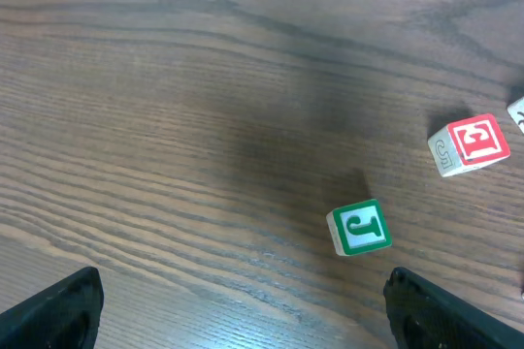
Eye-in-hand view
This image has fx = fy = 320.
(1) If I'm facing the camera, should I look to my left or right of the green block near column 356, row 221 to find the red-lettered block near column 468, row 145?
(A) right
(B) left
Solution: (B) left
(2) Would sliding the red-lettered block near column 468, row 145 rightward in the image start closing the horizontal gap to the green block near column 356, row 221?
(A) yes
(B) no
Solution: (B) no
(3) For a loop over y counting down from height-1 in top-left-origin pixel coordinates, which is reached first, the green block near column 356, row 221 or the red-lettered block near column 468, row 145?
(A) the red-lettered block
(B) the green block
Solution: (B) the green block
